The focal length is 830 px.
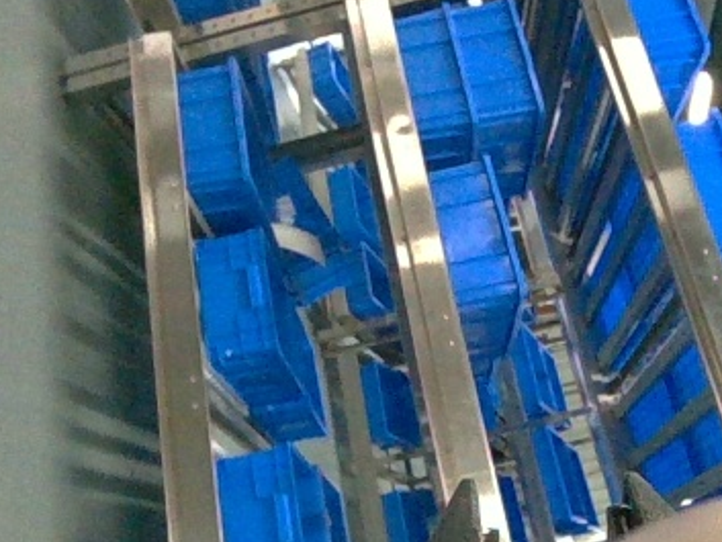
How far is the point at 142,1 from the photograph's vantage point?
2.213 metres

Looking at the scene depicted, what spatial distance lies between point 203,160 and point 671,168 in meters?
1.074

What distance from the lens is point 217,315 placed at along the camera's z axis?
6.352 feet

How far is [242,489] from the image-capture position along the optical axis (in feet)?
5.604

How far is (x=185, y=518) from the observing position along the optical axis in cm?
164.8

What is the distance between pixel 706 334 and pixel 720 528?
162.0 cm

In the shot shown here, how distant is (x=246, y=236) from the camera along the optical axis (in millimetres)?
2020

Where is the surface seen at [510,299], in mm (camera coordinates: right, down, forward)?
(319, 62, 1741)

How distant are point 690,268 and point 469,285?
456 mm

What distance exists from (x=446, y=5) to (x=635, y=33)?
474 millimetres

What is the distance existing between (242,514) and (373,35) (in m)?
1.147

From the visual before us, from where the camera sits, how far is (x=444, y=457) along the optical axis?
5.072 ft

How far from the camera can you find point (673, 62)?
1.870 m

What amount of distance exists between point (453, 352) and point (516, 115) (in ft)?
2.043

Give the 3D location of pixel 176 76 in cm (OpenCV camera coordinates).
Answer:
(-44.6, -47.6, 211.4)

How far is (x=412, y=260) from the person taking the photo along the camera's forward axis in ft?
5.750

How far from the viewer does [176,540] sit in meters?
1.633

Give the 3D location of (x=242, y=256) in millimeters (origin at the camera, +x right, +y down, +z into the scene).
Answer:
(-274, -32, 1986)
